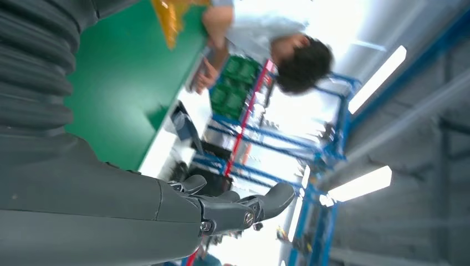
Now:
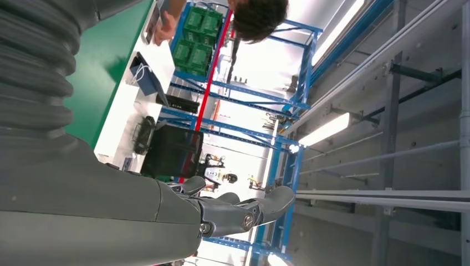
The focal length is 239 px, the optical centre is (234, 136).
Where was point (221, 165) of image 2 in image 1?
hidden
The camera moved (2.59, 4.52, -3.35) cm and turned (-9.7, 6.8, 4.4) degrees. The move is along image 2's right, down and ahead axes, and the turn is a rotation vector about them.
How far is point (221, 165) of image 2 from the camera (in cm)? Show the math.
In image 1: hidden, so can't triangulate
Estimated depth ≈ 384.8 cm
